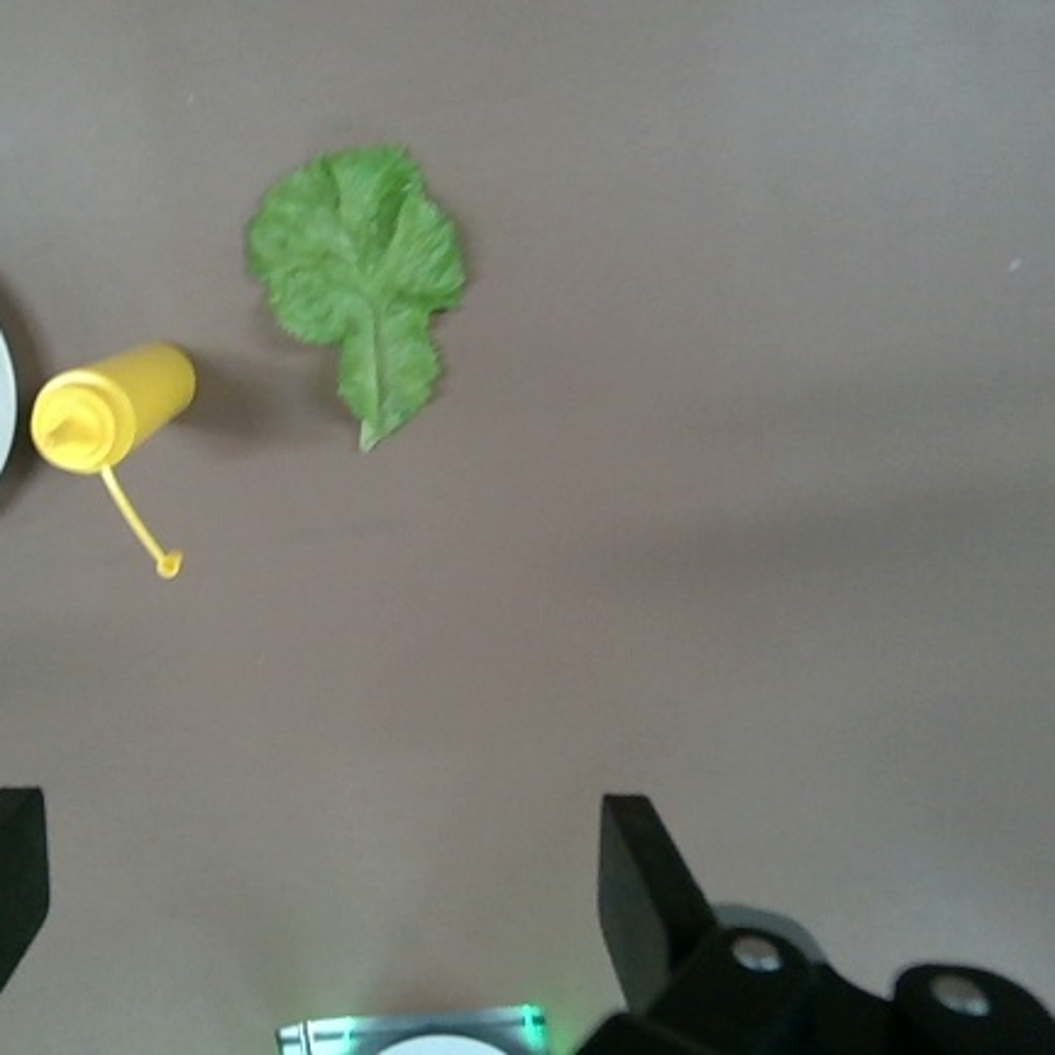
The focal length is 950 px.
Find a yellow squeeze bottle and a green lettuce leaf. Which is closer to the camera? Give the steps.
Yellow squeeze bottle: pixel (98, 409), depth: about 43.6 cm
Green lettuce leaf: pixel (352, 250), depth: about 54.1 cm
Comparison: 43.6 < 54.1
Answer: yellow squeeze bottle
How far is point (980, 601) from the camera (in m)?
0.585
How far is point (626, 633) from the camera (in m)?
0.603
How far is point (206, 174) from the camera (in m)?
0.546
